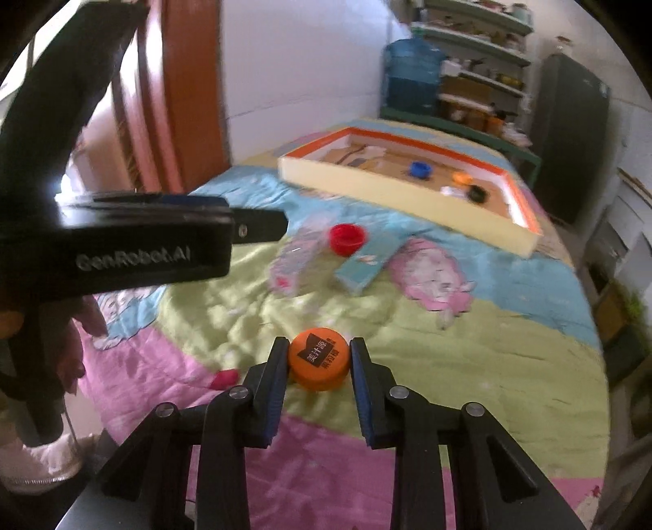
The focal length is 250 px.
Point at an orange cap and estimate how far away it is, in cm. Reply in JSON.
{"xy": [318, 356], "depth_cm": 11.0}
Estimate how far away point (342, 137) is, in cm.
39.4
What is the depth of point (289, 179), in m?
0.280
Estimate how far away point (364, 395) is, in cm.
7.7
